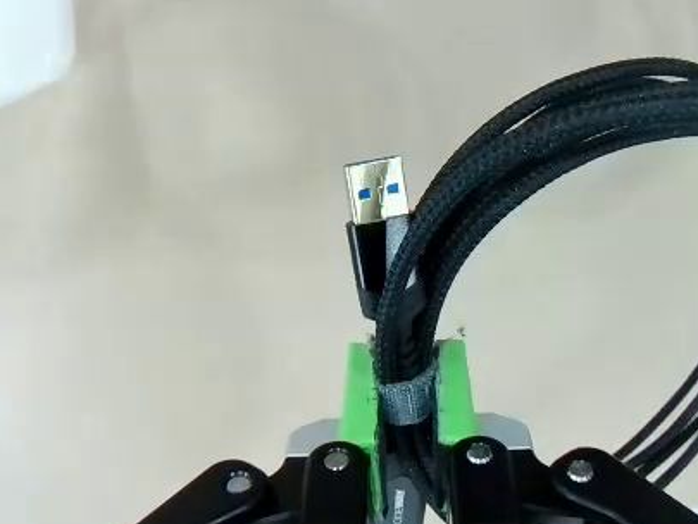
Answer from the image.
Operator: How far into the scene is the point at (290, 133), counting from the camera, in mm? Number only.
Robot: 334
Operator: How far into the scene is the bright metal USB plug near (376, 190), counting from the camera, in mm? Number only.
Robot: 139
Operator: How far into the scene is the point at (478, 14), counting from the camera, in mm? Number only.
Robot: 306
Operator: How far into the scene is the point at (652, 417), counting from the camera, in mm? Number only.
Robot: 351
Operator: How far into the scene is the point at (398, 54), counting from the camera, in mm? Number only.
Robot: 316
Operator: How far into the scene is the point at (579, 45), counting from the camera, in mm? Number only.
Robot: 303
